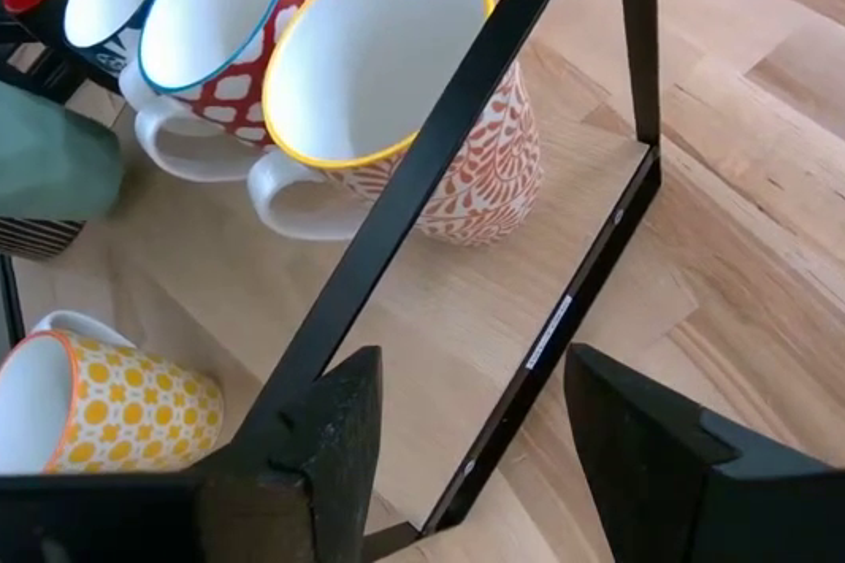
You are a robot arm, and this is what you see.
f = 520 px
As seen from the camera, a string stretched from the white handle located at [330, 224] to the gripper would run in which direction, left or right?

right

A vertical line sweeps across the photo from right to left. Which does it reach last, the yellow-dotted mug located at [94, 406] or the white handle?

the yellow-dotted mug

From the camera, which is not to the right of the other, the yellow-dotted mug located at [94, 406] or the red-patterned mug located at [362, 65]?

the yellow-dotted mug

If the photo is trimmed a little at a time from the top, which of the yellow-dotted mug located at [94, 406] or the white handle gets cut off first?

the white handle

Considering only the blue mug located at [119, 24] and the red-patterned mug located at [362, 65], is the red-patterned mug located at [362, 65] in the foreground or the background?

the foreground

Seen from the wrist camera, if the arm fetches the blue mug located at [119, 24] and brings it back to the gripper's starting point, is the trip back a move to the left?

no

